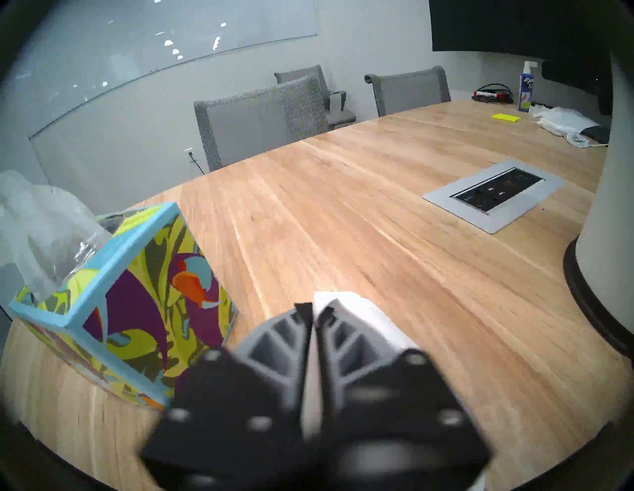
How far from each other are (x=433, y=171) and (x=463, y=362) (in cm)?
34.9

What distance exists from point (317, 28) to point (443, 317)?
2.63m

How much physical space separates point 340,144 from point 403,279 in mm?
483

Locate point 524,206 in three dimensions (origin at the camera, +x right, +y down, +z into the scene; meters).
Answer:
(0.289, -0.052, 0.295)

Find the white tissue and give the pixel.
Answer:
[360, 314]

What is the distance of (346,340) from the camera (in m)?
0.09

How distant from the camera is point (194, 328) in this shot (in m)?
0.17

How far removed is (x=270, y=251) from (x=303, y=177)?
22.9 centimetres

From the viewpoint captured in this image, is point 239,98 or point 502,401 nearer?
point 502,401

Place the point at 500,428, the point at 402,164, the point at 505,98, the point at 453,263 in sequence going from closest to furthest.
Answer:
the point at 500,428
the point at 453,263
the point at 402,164
the point at 505,98

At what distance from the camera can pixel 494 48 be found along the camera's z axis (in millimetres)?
740

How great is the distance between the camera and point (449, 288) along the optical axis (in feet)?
0.73

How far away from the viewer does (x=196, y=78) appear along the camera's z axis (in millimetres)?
1742

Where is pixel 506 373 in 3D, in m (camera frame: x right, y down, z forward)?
(0.141, 0.096, 0.151)

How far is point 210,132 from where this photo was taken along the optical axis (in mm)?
808

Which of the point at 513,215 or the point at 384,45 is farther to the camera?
the point at 384,45

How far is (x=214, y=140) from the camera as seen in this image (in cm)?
82.0

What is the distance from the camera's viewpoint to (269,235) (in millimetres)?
344
